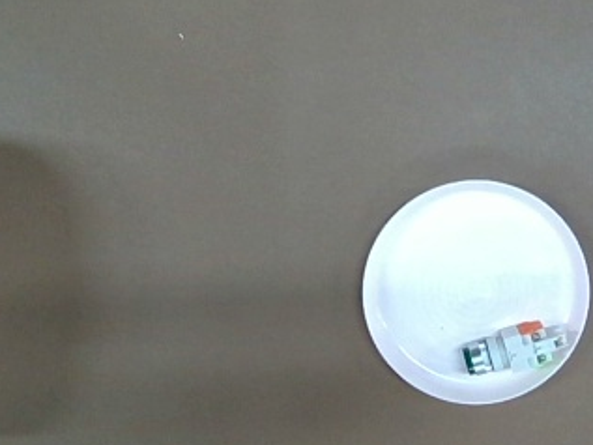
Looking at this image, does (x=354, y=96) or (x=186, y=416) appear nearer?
(x=354, y=96)

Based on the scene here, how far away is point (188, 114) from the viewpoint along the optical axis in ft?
2.063

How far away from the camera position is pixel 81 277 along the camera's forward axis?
653 millimetres

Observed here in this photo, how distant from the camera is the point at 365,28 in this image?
0.596m

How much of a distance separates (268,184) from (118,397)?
8.97 inches

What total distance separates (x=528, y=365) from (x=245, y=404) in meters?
0.243

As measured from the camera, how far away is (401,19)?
0.590 metres

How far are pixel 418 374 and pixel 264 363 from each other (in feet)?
0.432

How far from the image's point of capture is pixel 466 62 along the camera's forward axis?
581 millimetres

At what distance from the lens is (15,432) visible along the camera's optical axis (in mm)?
672

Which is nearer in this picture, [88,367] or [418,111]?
[418,111]

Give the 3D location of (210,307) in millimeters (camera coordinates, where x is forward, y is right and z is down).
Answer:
(633, -71, 73)

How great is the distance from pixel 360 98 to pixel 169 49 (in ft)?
0.533

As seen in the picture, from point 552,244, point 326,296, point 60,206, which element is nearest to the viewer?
point 552,244

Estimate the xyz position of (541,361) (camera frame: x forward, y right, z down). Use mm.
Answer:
(557, 197, 112)

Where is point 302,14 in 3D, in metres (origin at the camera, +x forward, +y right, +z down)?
(0.606, 0.007, -0.169)

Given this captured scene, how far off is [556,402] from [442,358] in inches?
4.12

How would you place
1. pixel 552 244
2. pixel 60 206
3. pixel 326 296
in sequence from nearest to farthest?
pixel 552 244 → pixel 326 296 → pixel 60 206

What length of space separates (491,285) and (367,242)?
4.28 inches

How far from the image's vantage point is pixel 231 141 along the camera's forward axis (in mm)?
623

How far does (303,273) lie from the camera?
0.616 meters

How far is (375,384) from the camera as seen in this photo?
0.608 meters

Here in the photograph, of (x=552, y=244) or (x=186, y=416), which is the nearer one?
(x=552, y=244)
